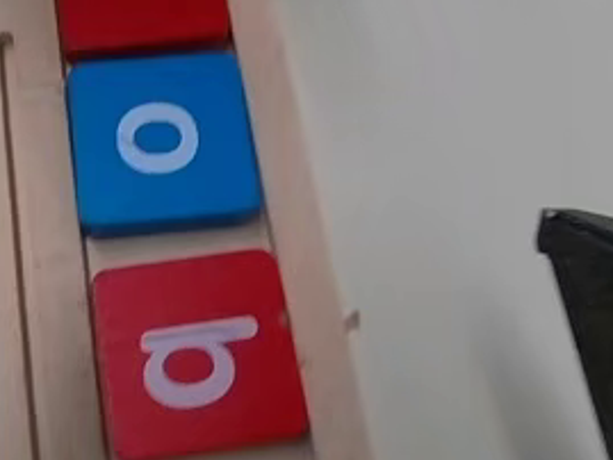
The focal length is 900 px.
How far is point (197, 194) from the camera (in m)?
0.139
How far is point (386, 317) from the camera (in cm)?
14.6
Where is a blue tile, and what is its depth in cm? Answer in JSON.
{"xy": [158, 124], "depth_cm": 14.3}
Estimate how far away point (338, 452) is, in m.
0.133
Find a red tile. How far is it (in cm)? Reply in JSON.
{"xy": [194, 340], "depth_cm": 13.1}
